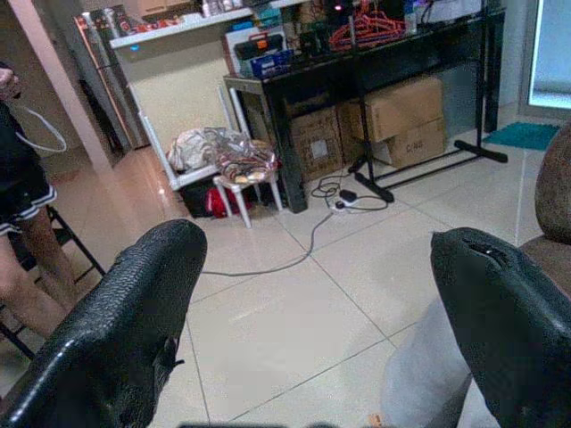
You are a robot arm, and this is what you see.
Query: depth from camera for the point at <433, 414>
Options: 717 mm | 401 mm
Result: 717 mm
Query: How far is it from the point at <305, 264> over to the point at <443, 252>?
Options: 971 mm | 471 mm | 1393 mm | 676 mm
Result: 1393 mm
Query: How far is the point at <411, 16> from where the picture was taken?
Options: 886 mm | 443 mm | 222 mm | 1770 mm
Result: 1770 mm
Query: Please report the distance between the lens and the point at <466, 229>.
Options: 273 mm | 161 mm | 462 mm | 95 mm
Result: 95 mm
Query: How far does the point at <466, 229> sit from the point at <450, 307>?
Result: 21 mm
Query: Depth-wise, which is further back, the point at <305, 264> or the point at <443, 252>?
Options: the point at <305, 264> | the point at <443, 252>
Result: the point at <305, 264>
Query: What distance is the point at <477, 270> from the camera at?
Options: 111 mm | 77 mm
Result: 77 mm
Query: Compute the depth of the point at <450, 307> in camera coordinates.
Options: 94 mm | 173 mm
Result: 94 mm
